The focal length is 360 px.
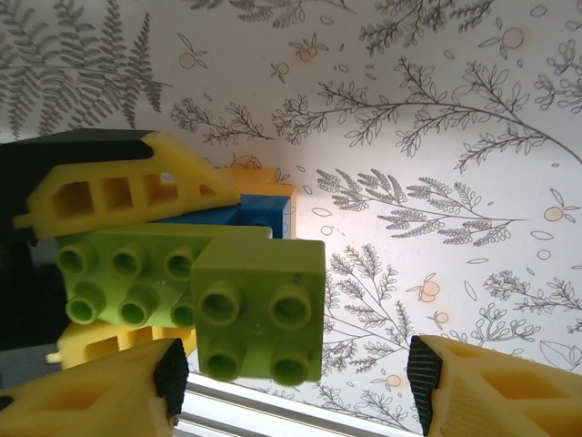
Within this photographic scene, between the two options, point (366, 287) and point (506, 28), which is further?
point (366, 287)

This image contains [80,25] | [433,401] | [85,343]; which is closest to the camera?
[433,401]

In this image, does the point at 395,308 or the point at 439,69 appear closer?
the point at 439,69

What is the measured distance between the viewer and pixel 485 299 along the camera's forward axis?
202mm

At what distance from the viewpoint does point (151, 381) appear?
74 millimetres

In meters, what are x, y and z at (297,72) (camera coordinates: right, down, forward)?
(0.002, -0.075, 0.182)

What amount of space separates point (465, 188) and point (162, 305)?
15.7cm

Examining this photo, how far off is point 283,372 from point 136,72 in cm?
18.1

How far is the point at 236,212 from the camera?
122 millimetres

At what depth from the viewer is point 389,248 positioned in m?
0.20

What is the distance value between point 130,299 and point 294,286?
0.178 ft

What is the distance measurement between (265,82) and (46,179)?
12.1 cm

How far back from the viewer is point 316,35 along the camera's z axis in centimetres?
17.5

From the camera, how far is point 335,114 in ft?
0.61

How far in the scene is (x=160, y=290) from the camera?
4.15 inches

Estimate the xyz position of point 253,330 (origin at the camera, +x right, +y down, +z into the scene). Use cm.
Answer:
(-1.0, 2.7, 8.4)

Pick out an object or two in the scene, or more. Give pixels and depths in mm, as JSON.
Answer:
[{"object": "blue brick", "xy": [264, 214], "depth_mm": 124}, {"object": "oblong green lego brick", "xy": [127, 278], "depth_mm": 105}, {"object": "square green brick", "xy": [259, 309], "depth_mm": 83}, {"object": "metal rail", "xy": [300, 414], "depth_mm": 249}]

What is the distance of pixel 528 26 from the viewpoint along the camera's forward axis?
0.16 m
